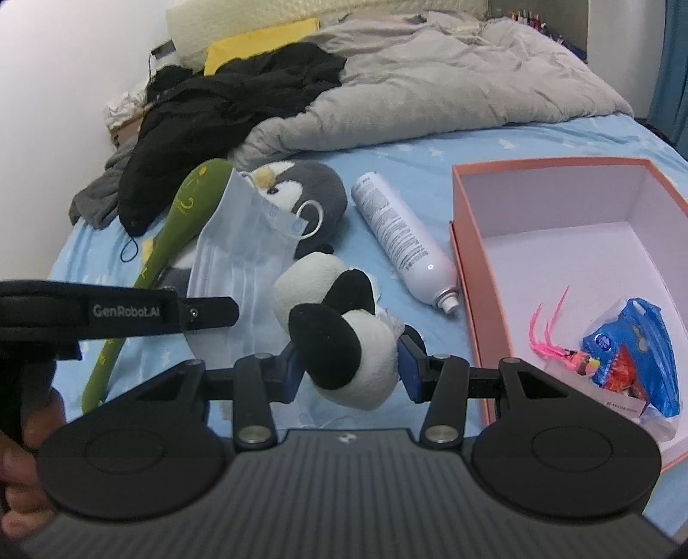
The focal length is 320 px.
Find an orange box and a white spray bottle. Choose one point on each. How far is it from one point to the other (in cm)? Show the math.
Orange box: at (598, 225), depth ≈ 36.0 cm
White spray bottle: at (424, 266), depth ≈ 33.6 cm
Offset across the image ≈ 29.1 cm
Depth offset = 36.0 − 33.6 = 2.4 cm
Distance = √(offset across the image² + depth offset²) = √(29.1² + 2.4²) = 29.2 cm
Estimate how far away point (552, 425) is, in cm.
5.1
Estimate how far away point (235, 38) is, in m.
1.324
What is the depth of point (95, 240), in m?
0.634
